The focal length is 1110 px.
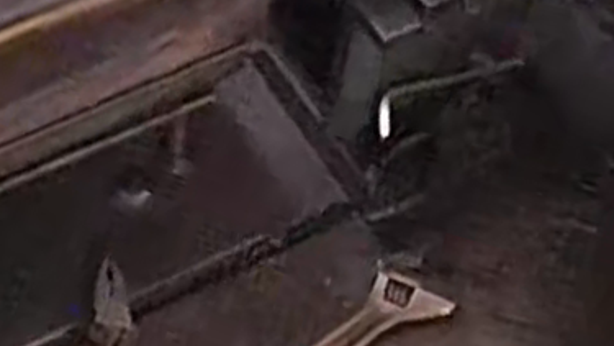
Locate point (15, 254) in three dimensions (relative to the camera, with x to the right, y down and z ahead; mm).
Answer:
(-268, 76, 1000)

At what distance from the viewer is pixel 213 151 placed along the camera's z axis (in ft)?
3.442

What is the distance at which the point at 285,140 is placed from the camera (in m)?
1.039

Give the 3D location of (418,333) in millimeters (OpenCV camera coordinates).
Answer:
(97, 141, 995)

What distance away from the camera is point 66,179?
1.030 metres

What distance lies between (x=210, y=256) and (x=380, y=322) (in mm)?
182

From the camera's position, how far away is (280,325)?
0.966 metres

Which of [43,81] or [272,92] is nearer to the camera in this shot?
[43,81]

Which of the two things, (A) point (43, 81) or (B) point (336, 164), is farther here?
(B) point (336, 164)

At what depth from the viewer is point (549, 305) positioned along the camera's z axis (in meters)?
1.002

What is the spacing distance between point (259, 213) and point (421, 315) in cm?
18.8

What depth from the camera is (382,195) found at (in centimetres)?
101.6

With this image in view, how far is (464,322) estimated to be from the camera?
1009 mm

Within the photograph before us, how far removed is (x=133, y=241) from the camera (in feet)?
3.451

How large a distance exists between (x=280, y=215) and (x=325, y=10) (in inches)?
7.87

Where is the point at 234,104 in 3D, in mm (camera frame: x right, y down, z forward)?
(-68, -65, 1039)

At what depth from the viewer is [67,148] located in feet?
2.995

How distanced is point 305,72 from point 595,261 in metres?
0.302

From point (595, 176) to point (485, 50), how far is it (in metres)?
0.146

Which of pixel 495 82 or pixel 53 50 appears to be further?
pixel 495 82

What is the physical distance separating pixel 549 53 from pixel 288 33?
0.228 metres
